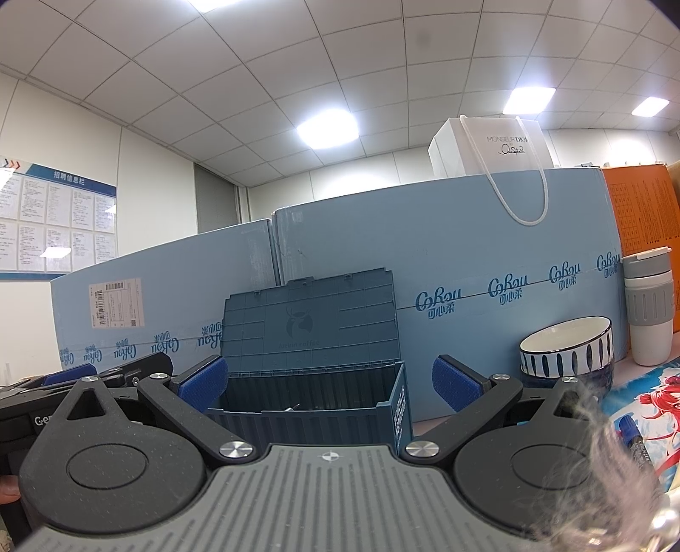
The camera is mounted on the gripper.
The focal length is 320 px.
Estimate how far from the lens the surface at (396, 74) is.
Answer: About 87.4 inches.
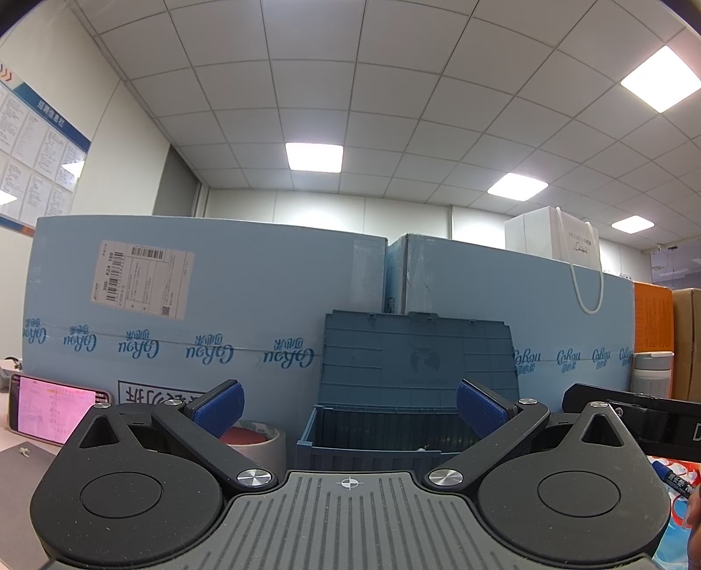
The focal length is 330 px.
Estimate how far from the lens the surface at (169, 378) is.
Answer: About 12.1 inches.
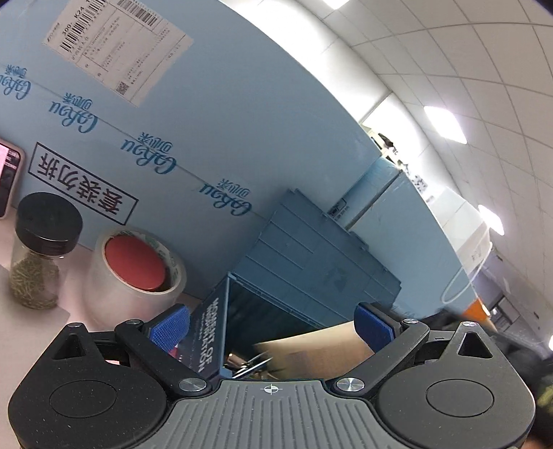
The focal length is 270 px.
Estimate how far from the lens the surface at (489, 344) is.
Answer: About 2.6 inches.
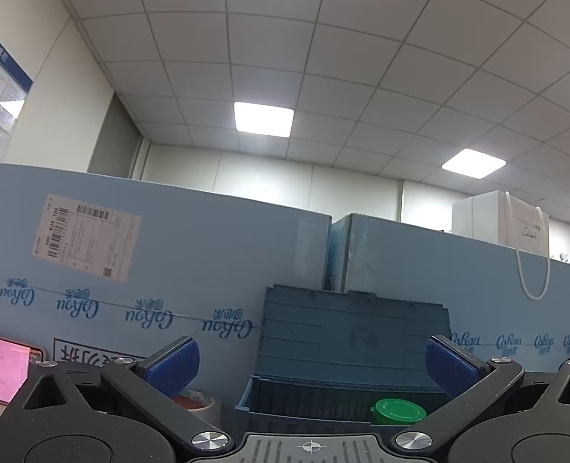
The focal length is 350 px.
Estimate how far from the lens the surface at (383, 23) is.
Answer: About 72.2 inches.
